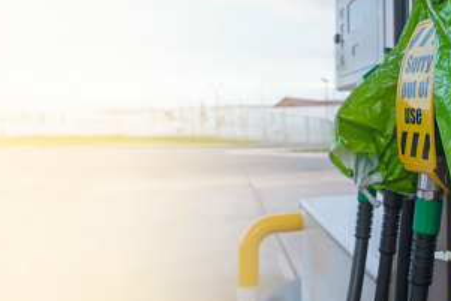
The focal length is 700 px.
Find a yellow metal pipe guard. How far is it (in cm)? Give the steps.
Location: (255, 243)
Endpoints: (238, 286), (292, 213)
Apparent span = √((292 − 238)² + (286 − 213)²) = 91 px
Actual span ≈ 25.1 cm
Distance = focal length × actual span / apparent span = 700 × 25.1 / 91 = 193.1 cm
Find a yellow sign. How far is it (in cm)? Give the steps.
Location: (418, 104)
Endpoints: (418, 172), (421, 21)
Apparent span = √((421 − 418)² + (172 − 21)²) = 151 px
Actual span ≈ 20.3 cm
Distance = focal length × actual span / apparent span = 700 × 20.3 / 151 = 94.1 cm
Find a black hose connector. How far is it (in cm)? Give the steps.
Location: (390, 223)
Endpoints: (387, 253), (393, 192)
Apparent span = √((393 − 387)² + (253 − 192)²) = 61 px
Actual span ≈ 9.5 cm
Distance = focal length × actual span / apparent span = 700 × 9.5 / 61 = 109.0 cm
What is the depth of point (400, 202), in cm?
107.9
